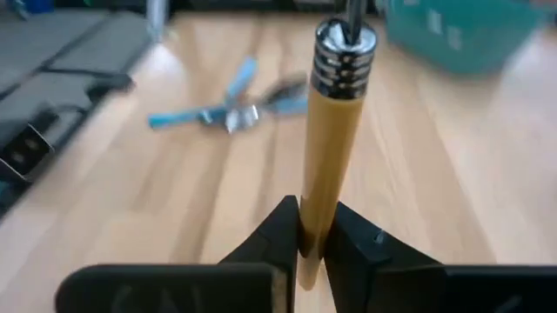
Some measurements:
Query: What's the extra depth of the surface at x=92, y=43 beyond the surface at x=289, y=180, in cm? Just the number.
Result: 191.2
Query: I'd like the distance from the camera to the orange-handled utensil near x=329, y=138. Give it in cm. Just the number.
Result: 5.8
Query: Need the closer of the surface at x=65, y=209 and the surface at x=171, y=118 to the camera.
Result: surface at x=65, y=209
